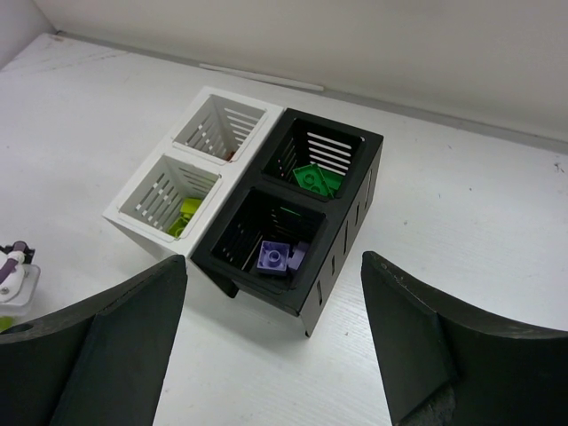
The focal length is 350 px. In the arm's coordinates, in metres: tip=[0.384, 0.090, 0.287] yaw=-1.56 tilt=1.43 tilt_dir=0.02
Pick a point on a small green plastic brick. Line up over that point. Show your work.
Small green plastic brick: at (311, 179)
Going straight down, the gripper lands at: (310, 362)
Error right in the image ≈ 0.014 m
Error up in the image ≈ 0.185 m
Image right, in the arm's axes = (cos(yaw), sin(yaw)) = (cos(-1.56), sin(-1.56)) = (0.011, -1.000)
Image up, in the arm's axes = (-sin(yaw), cos(yaw)) = (1.000, 0.011)
Move = error right * image right + error up * image up = 0.014 * (0.011, -1.000) + 0.185 * (1.000, 0.011) = (0.185, -0.012) m
New position = tip + move = (0.384, 0.090) + (0.185, -0.012) = (0.569, 0.078) m
Distance to move = sqrt(0.185^2 + (-0.012)^2) = 0.185 m
Lined up already (within 0.02 m)? 0.185 >= 0.02, so no
